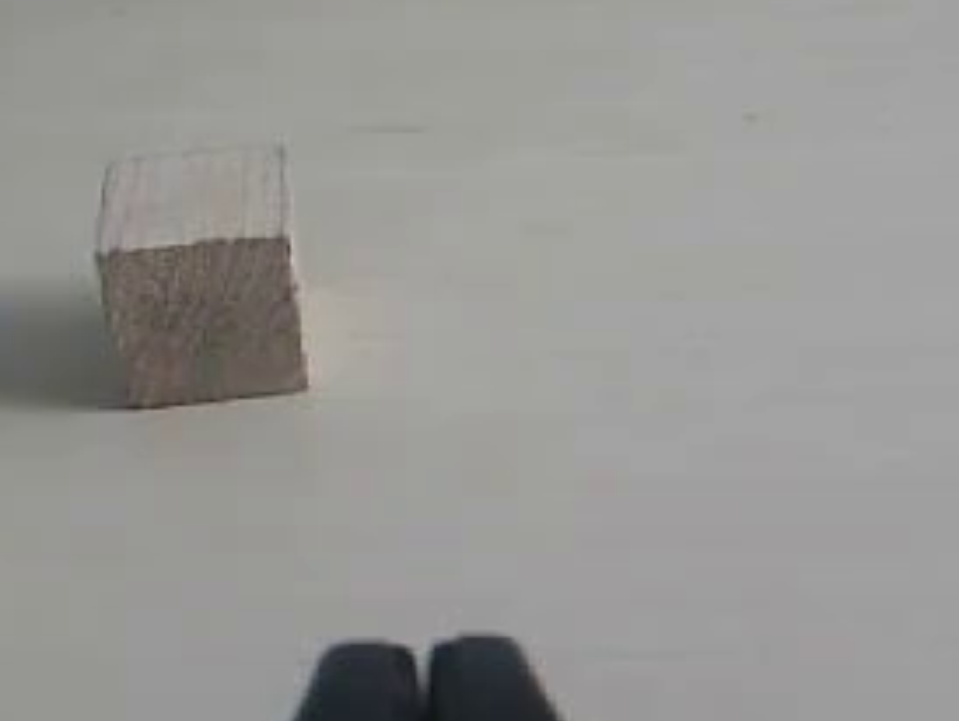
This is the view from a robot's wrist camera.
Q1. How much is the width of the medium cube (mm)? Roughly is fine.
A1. 50 mm

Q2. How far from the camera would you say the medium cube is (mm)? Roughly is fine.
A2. 432 mm

